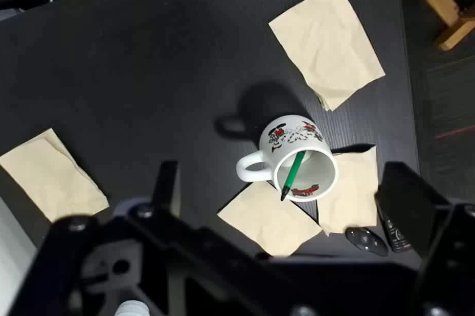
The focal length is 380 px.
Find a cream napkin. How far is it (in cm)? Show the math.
Location: (318, 30)
Endpoints: (298, 68), (361, 25)
Apparent span = √((361 − 298)² + (68 − 25)²) = 76 px
True span ≈ 10.4 cm
Distance from the camera = focal length × true span ÷ apparent span = 380 × 10.4 ÷ 76 = 52.0 cm
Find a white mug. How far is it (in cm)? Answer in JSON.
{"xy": [291, 135], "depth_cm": 52.8}
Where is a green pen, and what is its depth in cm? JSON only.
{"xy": [298, 155], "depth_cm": 55.1}
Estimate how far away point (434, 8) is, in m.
1.354
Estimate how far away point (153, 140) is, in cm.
59.8
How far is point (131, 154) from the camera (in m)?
0.607
